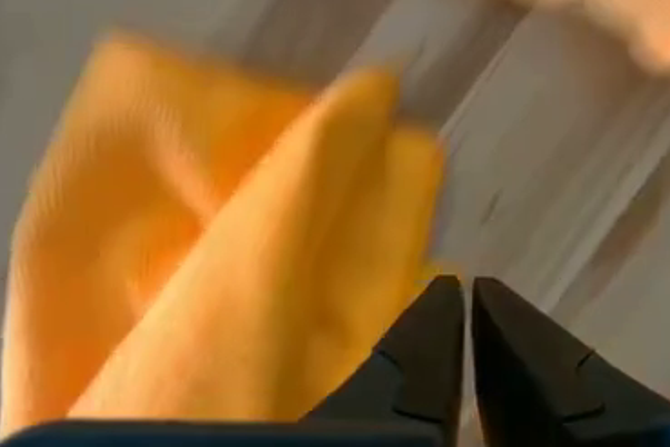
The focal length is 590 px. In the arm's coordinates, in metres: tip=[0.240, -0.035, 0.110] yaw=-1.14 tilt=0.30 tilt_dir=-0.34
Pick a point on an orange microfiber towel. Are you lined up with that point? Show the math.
Orange microfiber towel: pixel (218, 253)
Going straight down, the gripper lands at: (383, 219)
Offset right in the image: about -0.053 m
Offset up in the image: about -0.003 m
Image right, in the arm's axes = (cos(yaw), sin(yaw)) = (cos(-1.14), sin(-1.14)) = (0.418, -0.909)
Image up, in the arm's axes = (-sin(yaw), cos(yaw)) = (0.909, 0.418)
Move = offset right * image right + offset up * image up = -0.053 * (0.418, -0.909) + (-0.003) * (0.909, 0.418) = (-0.025, 0.047) m
New position = tip + move = (0.240, -0.035) + (-0.025, 0.047) = (0.215, 0.012) m
Length of the move = sqrt((-0.025)^2 + 0.047^2) = 0.053 m
Lined up (within 0.02 m)? 0.053 >= 0.02, so no
